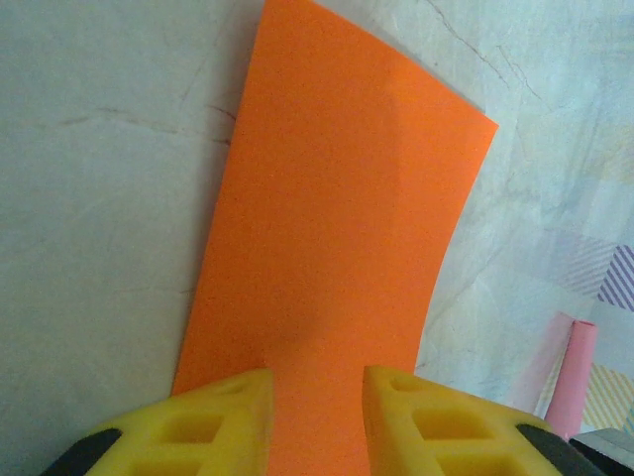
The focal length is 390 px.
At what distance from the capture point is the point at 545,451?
56 mm

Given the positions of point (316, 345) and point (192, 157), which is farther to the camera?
point (316, 345)

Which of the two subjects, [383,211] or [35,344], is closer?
[35,344]

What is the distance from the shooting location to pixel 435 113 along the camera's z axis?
10.8 cm

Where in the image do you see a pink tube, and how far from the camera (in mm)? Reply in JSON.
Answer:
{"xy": [575, 377], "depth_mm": 416}

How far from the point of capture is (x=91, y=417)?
0.065 metres

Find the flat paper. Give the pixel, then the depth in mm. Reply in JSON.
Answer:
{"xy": [337, 198], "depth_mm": 91}

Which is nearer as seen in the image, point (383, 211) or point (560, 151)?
point (383, 211)

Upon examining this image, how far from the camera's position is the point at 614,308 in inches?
21.75

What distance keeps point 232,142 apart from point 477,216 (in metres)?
0.117

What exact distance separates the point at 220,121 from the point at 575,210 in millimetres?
287

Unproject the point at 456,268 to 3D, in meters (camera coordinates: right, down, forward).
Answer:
(0.057, 0.011, 0.153)

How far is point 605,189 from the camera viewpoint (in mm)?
331

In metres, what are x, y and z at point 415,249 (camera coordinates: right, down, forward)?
(0.033, 0.003, 0.123)

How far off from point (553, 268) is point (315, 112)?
0.874 ft

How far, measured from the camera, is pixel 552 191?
0.216 m

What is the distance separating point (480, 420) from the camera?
0.065m

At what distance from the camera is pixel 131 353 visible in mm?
67

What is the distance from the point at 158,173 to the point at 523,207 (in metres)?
0.182
